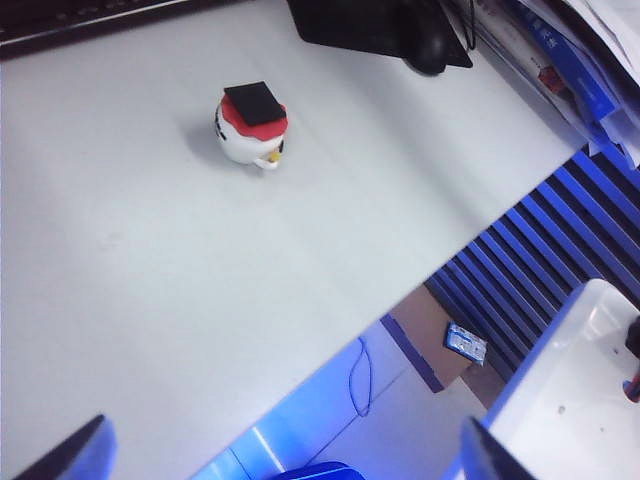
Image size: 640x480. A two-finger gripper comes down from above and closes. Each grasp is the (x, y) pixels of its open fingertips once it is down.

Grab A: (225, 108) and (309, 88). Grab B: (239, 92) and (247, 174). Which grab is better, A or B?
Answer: B

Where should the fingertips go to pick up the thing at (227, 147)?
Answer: [[198, 117], [294, 156]]

